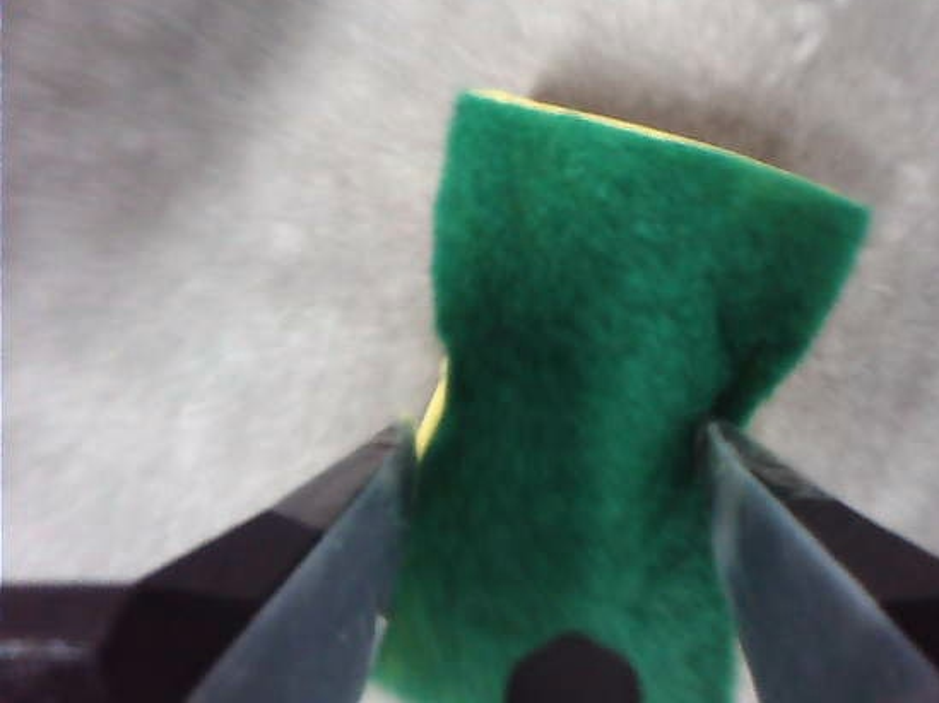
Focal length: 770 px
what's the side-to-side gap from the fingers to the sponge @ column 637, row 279 Something like 1.2 centimeters to the right.
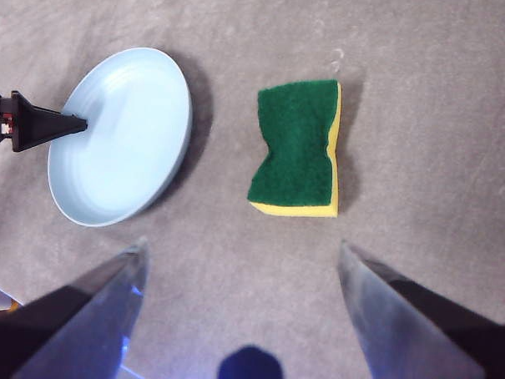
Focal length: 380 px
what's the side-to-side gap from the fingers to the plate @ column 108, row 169 Something like 14.8 centimeters to the left.
